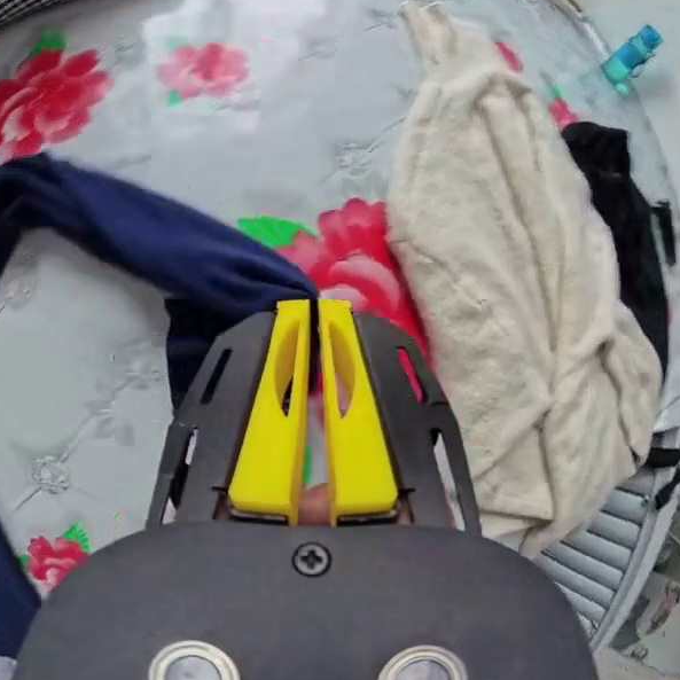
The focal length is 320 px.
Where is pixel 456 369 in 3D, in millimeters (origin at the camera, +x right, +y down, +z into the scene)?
(93, 24, 248)

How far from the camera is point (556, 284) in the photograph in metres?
0.296

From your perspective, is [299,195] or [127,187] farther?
[299,195]

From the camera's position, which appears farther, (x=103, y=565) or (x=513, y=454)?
(x=513, y=454)

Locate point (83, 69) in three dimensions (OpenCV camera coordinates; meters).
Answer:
(-0.206, -0.220, 0.145)

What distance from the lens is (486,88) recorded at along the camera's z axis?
0.268m

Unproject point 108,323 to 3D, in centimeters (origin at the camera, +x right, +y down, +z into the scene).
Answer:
(-14.9, -0.8, 17.3)

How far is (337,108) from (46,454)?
0.355m

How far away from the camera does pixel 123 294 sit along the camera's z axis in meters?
0.176

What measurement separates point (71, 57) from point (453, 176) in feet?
1.177

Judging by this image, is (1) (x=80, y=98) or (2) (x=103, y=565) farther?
(1) (x=80, y=98)

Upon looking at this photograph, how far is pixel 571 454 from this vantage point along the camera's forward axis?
0.927 ft

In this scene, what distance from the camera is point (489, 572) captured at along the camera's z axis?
4.6 cm

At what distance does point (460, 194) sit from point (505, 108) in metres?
0.152

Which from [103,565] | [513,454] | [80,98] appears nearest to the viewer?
[103,565]

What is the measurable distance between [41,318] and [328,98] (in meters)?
0.284

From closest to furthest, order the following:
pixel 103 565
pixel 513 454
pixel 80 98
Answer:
1. pixel 103 565
2. pixel 80 98
3. pixel 513 454

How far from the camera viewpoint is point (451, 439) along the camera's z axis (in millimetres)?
76

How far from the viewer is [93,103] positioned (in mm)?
154

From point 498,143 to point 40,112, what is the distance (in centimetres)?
42.7

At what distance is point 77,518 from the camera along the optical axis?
0.532 ft

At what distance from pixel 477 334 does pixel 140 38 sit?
38.4cm

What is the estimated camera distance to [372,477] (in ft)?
0.218
